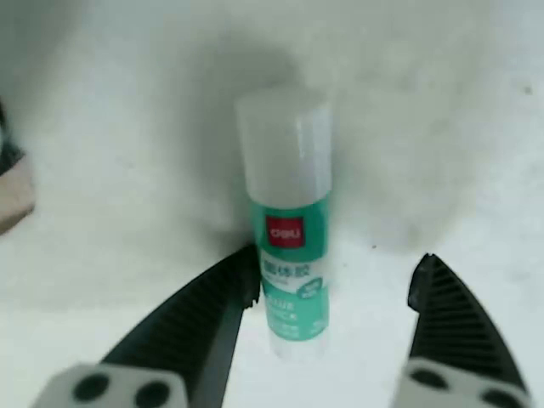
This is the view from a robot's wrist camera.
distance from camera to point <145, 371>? about 7.5 cm
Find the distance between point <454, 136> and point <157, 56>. about 8.9 cm
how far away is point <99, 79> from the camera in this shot about 10.5 cm
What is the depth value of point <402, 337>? about 17.8 cm
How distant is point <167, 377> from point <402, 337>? about 13.3 cm
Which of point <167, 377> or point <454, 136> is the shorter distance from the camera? point <167, 377>
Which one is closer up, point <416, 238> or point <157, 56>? point <157, 56>
